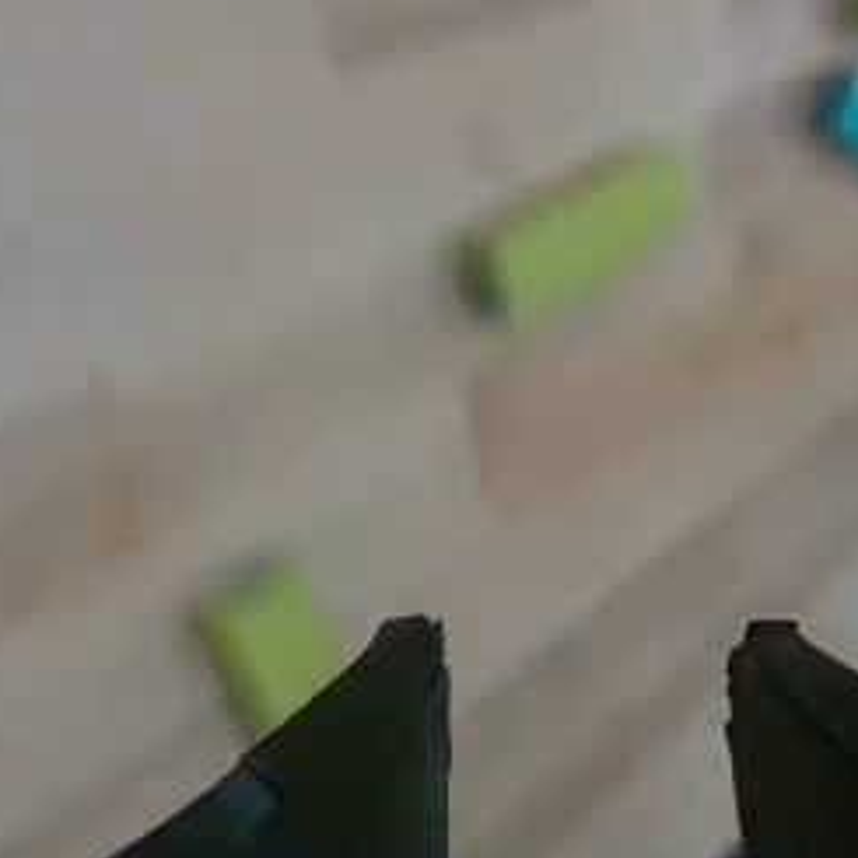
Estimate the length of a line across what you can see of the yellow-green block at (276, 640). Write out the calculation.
Actual size ≈ 2.9 cm
Opposite edges: (217, 670), (323, 617)
Apparent size = sqrt((323 - 217)^2 + (670 - 617)^2) = 119 px
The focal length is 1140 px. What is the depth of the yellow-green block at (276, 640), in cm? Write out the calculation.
Depth = focal length * actual size / apparent size = 1140 * 2.9 / 119 = 27.8 cm
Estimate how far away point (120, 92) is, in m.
0.243
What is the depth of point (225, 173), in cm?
26.3
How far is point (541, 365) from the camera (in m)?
0.340
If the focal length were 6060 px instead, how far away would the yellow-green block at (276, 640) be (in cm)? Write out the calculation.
Depth = focal length * actual size / apparent size = 6060 * 2.9 / 119 = 147.7 cm
